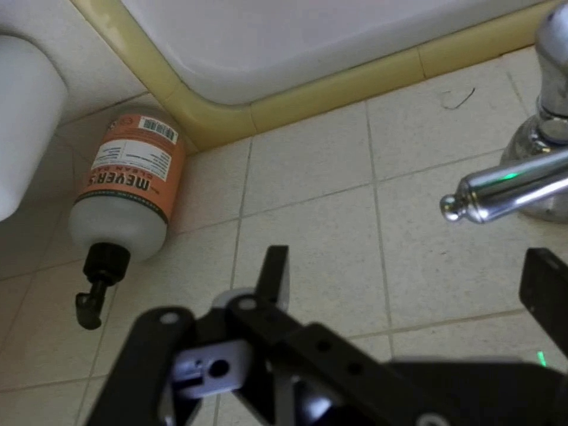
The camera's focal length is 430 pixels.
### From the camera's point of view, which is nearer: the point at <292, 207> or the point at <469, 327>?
point at <469, 327>

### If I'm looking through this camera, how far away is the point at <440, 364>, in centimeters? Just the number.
9

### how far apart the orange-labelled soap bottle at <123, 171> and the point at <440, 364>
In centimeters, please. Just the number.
29

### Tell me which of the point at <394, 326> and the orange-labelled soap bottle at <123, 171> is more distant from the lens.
orange-labelled soap bottle at <123, 171>

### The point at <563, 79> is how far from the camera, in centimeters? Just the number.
17

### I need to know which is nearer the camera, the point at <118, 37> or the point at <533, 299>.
point at <533, 299>

